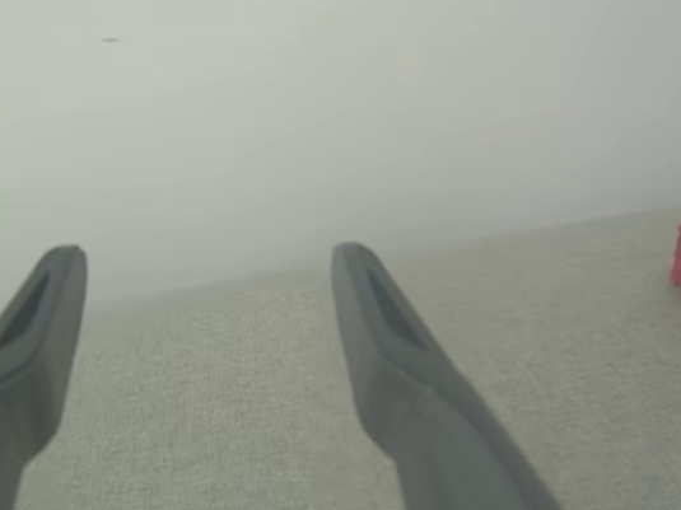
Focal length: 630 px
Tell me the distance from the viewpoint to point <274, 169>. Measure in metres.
around 0.575m
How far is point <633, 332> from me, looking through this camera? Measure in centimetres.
around 34.3cm
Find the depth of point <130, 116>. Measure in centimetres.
around 53.0cm
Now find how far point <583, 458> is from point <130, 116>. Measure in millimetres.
around 433mm
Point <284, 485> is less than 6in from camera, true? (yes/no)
no
